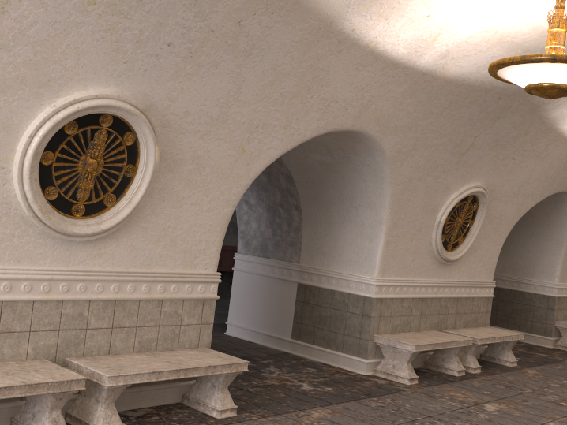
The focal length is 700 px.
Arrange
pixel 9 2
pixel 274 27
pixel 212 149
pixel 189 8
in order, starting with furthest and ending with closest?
pixel 212 149, pixel 274 27, pixel 189 8, pixel 9 2

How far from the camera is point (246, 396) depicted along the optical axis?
7099 millimetres

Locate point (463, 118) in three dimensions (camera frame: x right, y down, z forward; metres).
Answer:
(2.14, -1.12, 8.31)

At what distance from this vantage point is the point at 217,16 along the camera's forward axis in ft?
17.5

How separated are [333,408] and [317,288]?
258 cm

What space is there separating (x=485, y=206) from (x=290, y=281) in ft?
9.96

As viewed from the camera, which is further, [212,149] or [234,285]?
[234,285]

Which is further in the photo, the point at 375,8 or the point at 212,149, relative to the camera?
the point at 212,149

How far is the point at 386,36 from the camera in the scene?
20.8 feet

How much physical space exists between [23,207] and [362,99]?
349cm

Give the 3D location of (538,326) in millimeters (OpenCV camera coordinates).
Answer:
(4879, 2193, 13427)

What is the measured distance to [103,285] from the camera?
588cm

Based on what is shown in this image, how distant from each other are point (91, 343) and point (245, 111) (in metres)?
2.41

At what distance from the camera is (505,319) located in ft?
45.5

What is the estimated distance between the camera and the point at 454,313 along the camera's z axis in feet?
34.1

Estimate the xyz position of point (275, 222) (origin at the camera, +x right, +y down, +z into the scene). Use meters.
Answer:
(-0.12, 0.15, 10.03)

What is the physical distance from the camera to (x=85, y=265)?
18.9 feet

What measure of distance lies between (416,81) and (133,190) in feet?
10.5

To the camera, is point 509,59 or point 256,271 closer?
point 509,59

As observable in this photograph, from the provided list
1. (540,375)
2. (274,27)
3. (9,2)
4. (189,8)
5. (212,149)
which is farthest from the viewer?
(540,375)

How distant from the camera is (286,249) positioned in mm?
9892

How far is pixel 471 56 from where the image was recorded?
23.3 ft

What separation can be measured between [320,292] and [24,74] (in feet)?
18.1
